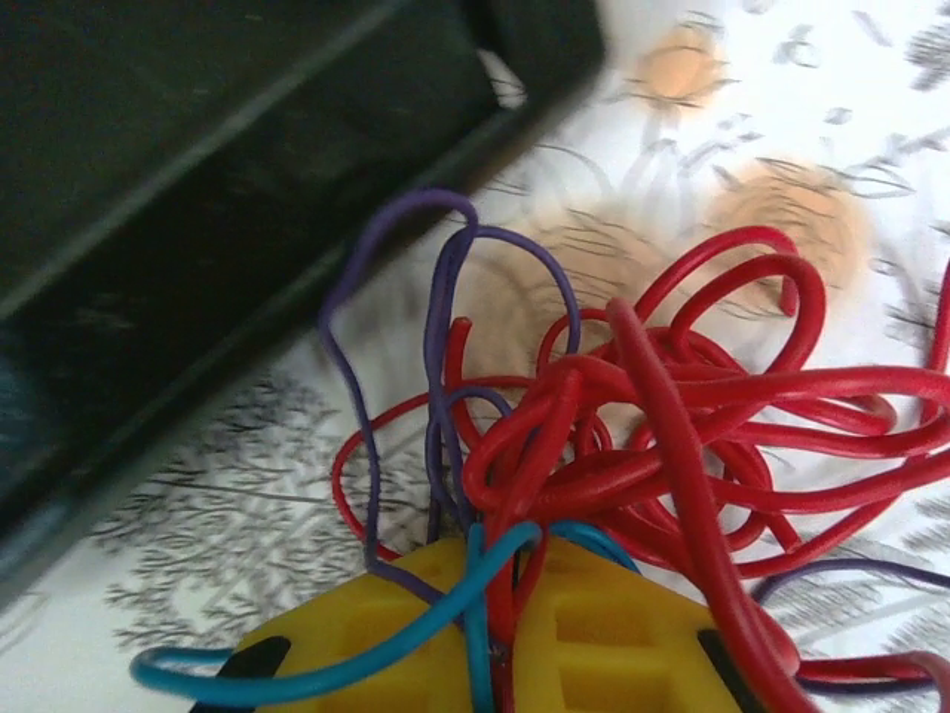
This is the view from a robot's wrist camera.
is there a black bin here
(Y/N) Y.
